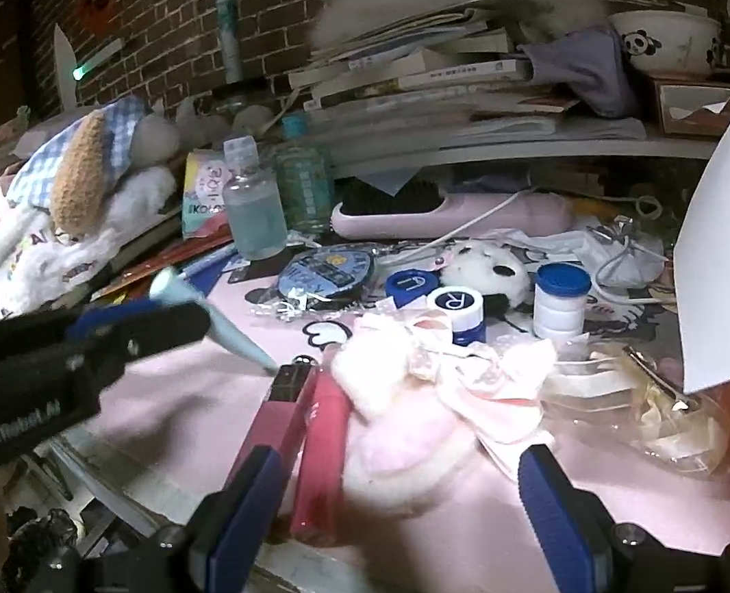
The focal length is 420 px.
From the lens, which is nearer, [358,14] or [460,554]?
[460,554]

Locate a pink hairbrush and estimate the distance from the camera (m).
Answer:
(437, 212), 0.330 m

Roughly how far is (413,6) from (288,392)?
45.7 centimetres

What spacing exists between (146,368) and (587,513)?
261mm

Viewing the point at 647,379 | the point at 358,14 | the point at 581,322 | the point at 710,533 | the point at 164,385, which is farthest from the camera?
the point at 358,14

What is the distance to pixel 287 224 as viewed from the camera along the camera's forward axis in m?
0.40

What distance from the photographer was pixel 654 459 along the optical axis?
13.1 cm

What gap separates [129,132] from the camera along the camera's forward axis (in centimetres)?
34.1

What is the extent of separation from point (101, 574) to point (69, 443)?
0.19 meters

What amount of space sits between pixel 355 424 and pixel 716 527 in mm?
155

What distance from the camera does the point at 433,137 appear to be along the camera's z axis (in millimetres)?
338

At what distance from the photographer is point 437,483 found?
0.14 meters

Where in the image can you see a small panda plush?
(485, 273)

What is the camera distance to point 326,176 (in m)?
0.38

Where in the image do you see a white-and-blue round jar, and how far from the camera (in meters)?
[559, 301], 0.192 meters

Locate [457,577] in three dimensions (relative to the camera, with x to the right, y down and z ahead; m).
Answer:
(0.029, 0.092, 0.113)

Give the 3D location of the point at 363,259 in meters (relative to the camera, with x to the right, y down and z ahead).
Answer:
(-0.001, -0.025, 0.291)

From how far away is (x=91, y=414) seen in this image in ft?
0.34

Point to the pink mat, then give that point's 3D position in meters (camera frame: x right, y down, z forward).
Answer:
[177, 396], at (-0.109, 0.055, 0.219)

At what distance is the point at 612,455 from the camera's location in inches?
5.49

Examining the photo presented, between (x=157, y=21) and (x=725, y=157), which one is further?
(x=157, y=21)
